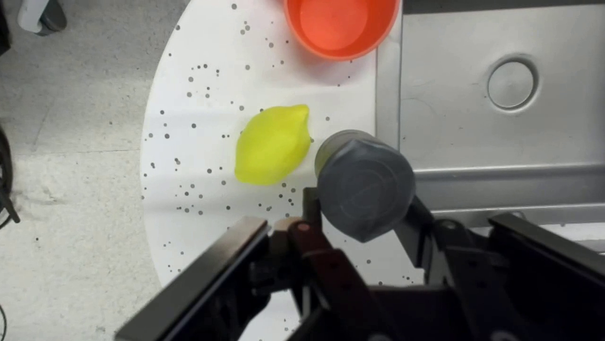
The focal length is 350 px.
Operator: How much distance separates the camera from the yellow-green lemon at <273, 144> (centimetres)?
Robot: 20 centimetres
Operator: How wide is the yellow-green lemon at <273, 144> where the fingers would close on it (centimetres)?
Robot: 4 centimetres
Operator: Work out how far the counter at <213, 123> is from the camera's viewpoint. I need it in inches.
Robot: 9 inches
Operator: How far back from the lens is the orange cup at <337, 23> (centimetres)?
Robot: 21 centimetres
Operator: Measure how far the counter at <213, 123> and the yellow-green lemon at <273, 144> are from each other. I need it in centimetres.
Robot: 5 centimetres
